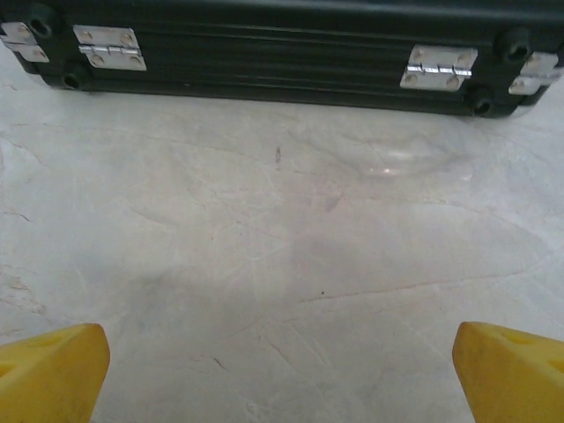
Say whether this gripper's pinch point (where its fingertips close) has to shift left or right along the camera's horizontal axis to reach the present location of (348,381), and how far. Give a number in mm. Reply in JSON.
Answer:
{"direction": "right", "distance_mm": 26}

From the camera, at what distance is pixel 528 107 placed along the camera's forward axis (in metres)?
0.187

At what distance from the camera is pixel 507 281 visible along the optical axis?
149 mm

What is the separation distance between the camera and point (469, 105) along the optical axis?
18.5 cm

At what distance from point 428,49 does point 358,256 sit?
0.340 feet

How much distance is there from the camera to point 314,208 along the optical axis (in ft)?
0.555

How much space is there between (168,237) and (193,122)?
3.01 inches

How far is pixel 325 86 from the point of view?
0.617 ft

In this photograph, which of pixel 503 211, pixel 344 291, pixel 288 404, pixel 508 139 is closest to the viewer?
pixel 288 404

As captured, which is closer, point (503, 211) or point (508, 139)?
point (503, 211)

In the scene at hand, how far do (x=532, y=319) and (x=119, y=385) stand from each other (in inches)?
6.46

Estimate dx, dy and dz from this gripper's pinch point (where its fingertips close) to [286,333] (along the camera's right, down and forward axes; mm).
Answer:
(3, 13, 44)

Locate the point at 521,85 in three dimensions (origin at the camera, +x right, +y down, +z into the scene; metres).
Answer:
(0.124, -0.065, 0.174)

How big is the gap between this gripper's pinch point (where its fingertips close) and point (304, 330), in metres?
0.047

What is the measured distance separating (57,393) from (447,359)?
0.128m

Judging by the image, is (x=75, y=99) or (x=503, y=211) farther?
(x=75, y=99)

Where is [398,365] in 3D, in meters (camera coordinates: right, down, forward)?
(0.046, 0.058, 0.130)

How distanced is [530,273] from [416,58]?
112 mm

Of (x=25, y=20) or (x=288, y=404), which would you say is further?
(x=25, y=20)

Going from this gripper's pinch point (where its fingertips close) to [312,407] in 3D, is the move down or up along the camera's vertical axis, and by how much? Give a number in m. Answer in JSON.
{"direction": "down", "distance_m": 0.034}

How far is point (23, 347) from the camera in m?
0.076

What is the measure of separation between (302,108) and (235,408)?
0.159 metres

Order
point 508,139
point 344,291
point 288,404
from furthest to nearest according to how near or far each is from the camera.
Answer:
point 508,139 > point 344,291 > point 288,404

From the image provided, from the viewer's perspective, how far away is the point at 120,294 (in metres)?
0.144

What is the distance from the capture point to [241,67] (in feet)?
0.598

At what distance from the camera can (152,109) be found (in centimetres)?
20.6

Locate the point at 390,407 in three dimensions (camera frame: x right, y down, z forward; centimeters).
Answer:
(4.1, 7.0, 12.2)
